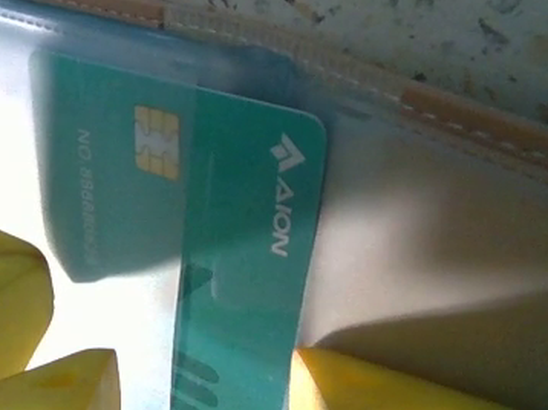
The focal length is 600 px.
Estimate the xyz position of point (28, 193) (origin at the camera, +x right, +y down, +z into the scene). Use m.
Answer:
(-0.052, -0.002, 0.121)

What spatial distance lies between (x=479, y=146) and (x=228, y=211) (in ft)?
0.121

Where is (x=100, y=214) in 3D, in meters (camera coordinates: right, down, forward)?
(-0.032, 0.002, 0.109)

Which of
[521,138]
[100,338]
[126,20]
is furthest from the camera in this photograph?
[100,338]

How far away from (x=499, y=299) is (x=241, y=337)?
0.136 ft

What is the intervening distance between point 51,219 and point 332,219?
0.063 meters

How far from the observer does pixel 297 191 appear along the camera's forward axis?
86mm

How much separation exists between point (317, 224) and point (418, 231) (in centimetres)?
1.4

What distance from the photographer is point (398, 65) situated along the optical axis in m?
0.082

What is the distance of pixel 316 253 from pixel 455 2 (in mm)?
38

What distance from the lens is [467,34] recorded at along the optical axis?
0.252 ft

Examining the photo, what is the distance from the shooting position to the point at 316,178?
84 mm

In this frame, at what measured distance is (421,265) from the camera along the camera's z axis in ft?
0.272

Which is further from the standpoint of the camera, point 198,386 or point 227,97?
point 198,386

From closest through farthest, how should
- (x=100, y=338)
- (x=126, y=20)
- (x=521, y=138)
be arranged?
(x=521, y=138) → (x=126, y=20) → (x=100, y=338)

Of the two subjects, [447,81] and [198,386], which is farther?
[198,386]

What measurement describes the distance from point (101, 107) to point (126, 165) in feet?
0.035

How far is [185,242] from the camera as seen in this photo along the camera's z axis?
100mm

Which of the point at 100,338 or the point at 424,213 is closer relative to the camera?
the point at 424,213

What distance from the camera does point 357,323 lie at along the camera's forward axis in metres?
0.091

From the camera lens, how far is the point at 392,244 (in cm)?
8.3

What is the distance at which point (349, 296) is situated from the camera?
0.090 metres

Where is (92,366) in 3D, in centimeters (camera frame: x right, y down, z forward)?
(-2.5, 2.2, 8.2)
